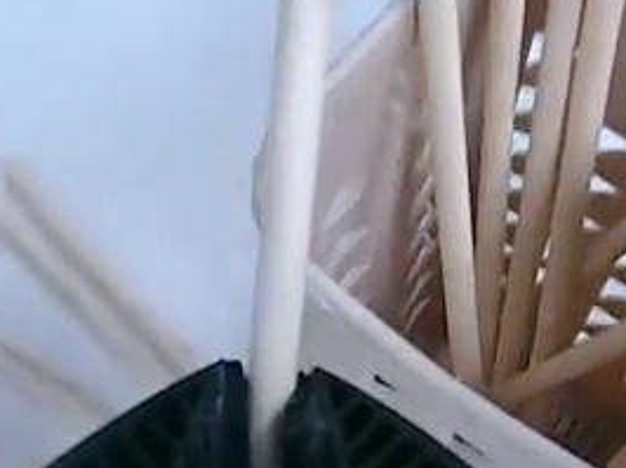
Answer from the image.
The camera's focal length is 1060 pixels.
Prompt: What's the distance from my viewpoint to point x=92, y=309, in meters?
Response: ~0.324 m.

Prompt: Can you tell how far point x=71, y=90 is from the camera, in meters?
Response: ~0.365 m.

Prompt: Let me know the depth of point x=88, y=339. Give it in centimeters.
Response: ~31.9 cm.

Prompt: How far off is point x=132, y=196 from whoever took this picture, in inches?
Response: ~13.5 in.

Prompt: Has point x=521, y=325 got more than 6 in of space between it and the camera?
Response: Yes.

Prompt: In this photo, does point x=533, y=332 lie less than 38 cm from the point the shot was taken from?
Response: Yes.

